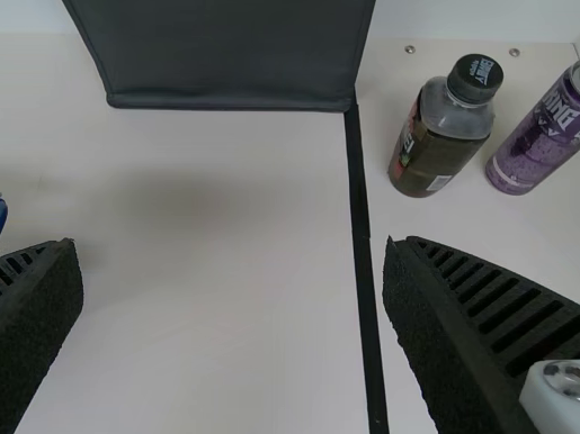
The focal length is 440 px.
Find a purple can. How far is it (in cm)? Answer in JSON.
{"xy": [556, 126], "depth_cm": 39.7}
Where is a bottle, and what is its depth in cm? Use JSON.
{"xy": [440, 133], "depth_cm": 38.9}
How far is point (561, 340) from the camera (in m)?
0.075
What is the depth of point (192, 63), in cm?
48.6
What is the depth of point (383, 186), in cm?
50.3
